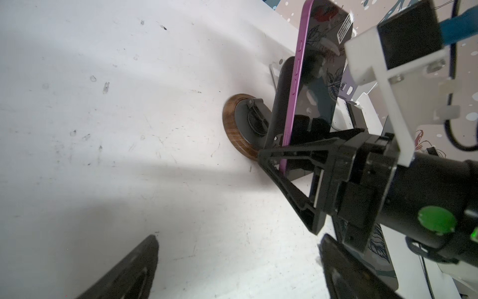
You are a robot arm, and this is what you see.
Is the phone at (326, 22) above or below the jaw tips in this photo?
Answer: above
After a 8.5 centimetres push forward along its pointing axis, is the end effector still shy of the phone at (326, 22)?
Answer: yes
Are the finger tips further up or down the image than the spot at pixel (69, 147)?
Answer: down
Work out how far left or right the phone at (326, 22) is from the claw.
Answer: right by 8.2 centimetres
